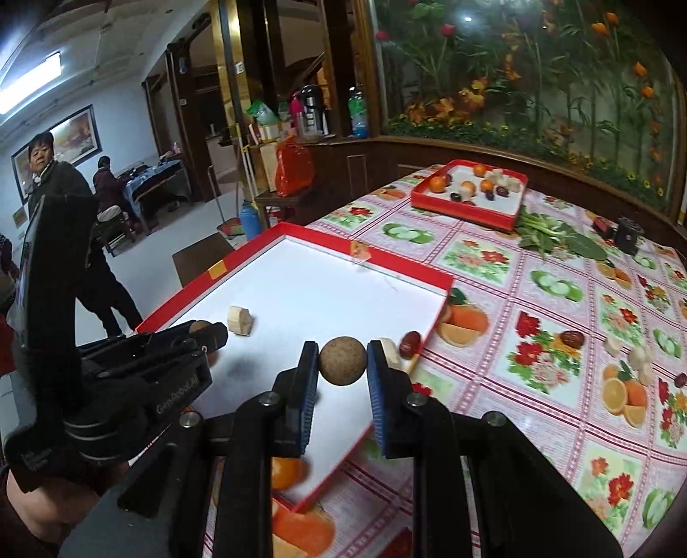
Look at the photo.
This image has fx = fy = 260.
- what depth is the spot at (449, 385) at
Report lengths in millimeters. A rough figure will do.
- 186 mm
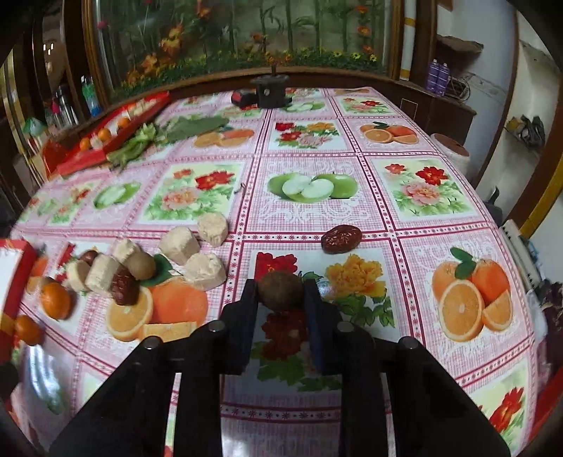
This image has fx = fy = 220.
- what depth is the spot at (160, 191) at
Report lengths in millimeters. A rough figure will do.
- 196 mm
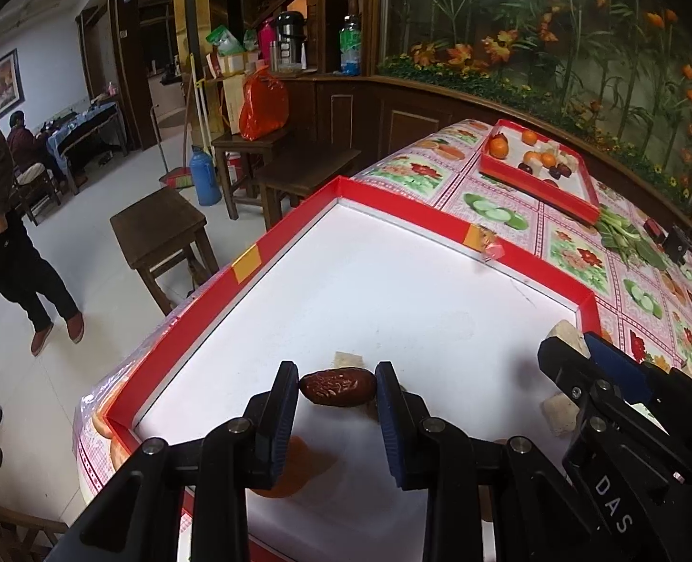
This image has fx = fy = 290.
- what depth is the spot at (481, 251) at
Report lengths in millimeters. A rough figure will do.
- 214 mm
